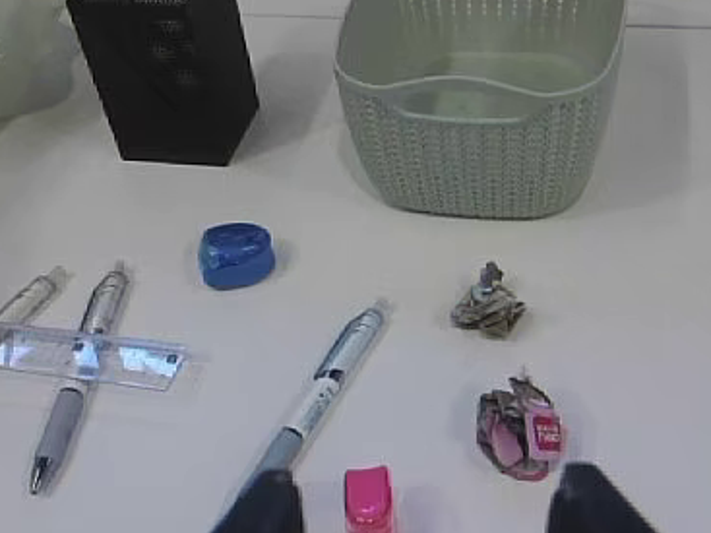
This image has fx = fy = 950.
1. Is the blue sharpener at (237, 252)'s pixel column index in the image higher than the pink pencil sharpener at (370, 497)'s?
No.
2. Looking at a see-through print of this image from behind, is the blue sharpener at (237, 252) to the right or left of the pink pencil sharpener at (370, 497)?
Right.
